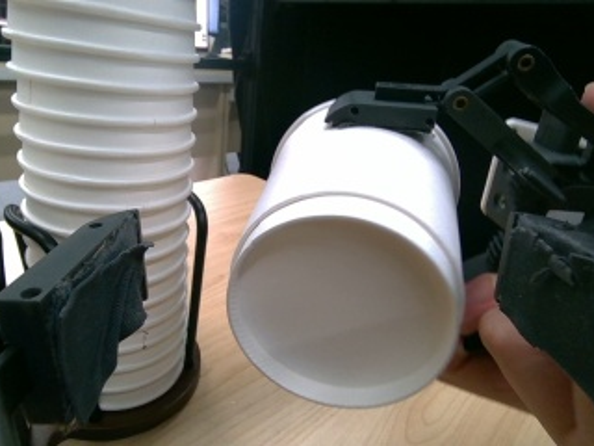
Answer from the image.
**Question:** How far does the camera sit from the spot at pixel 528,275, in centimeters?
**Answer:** 9 centimeters

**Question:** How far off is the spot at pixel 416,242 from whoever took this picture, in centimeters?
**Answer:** 9 centimeters

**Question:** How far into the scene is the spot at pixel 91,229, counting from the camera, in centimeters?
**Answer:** 9 centimeters

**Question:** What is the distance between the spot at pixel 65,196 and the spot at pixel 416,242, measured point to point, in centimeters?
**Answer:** 16 centimeters

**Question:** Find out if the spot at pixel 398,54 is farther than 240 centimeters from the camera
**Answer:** no

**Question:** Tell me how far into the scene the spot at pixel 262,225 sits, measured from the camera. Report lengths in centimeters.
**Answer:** 10 centimeters

